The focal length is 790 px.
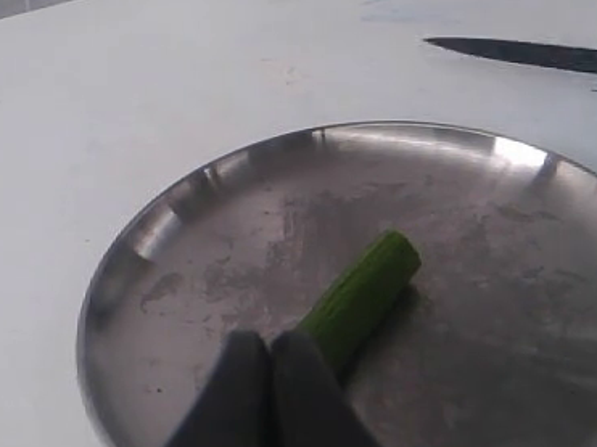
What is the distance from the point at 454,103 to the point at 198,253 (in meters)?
0.192

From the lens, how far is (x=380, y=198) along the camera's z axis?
409 millimetres

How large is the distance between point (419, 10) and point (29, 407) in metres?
0.410

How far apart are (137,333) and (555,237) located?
0.194m

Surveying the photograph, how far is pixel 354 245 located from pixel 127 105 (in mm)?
214

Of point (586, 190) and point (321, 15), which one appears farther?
point (321, 15)

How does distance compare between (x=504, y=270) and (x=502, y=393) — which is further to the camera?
(x=504, y=270)

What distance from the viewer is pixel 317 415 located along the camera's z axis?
9.1 centimetres

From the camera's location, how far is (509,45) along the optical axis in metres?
0.531

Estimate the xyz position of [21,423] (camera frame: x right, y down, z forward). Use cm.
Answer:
(-10.8, 7.8, 31.2)

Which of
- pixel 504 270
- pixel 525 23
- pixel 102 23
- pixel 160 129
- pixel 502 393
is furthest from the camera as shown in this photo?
pixel 102 23

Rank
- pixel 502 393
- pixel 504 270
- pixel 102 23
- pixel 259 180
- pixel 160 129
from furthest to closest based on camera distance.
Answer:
pixel 102 23, pixel 160 129, pixel 259 180, pixel 504 270, pixel 502 393

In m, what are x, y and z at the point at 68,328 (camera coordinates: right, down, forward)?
(-0.103, 0.047, 0.352)

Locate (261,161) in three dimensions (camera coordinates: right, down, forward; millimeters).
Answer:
(-20, -34, 427)

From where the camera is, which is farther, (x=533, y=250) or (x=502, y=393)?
(x=533, y=250)

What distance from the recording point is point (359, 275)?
33.1 centimetres

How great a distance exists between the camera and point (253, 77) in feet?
1.742

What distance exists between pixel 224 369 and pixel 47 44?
571 mm

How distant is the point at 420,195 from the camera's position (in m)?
0.409

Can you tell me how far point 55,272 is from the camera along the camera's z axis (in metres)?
0.385

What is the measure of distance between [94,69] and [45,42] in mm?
79

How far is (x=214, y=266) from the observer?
0.376 meters

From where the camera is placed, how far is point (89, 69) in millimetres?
571
